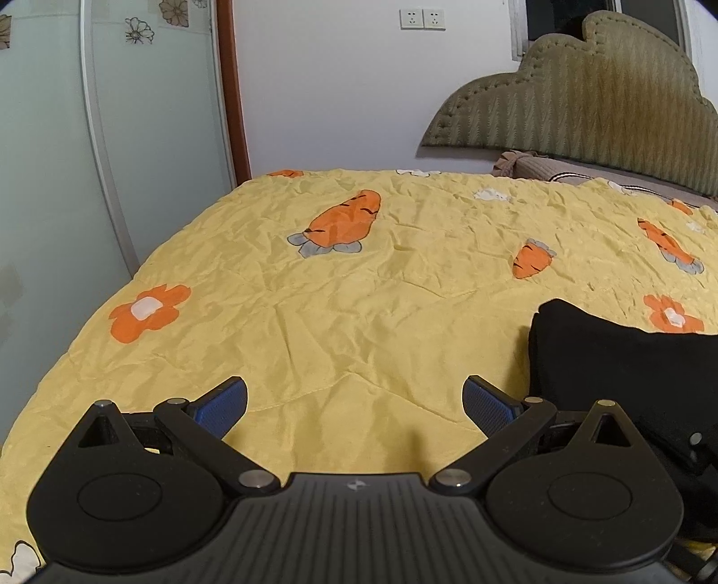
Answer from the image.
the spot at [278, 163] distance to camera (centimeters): 133.7
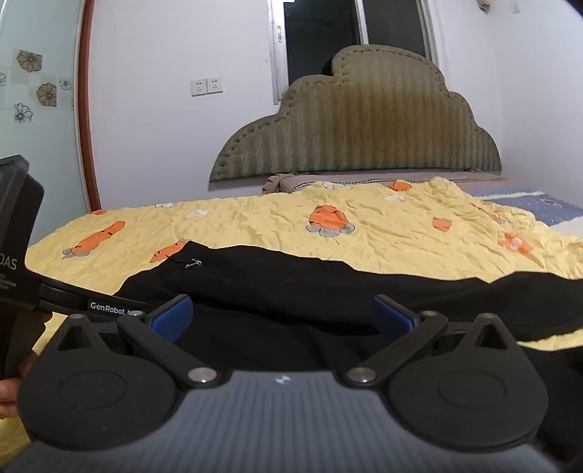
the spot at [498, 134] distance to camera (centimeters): 160.1
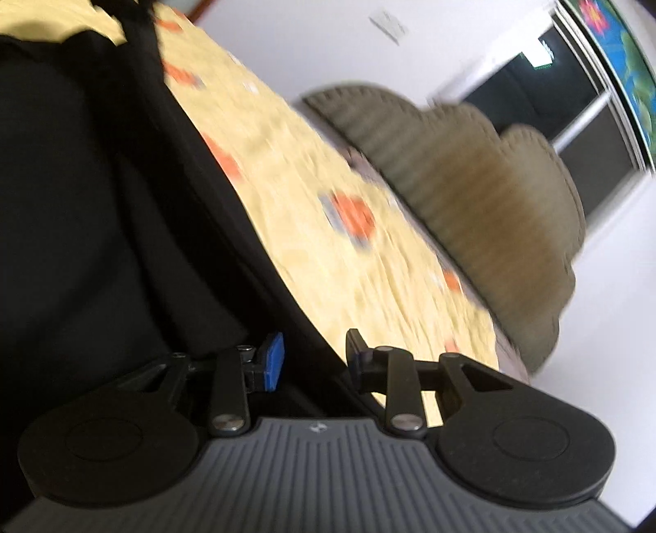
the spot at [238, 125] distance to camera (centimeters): 34.9
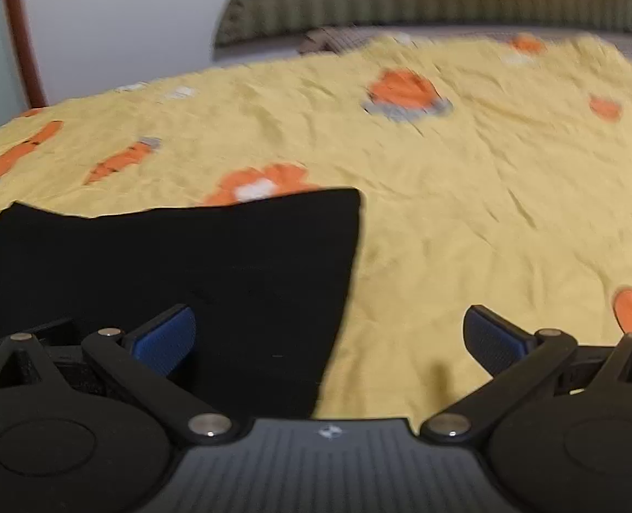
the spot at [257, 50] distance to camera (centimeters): 123.9
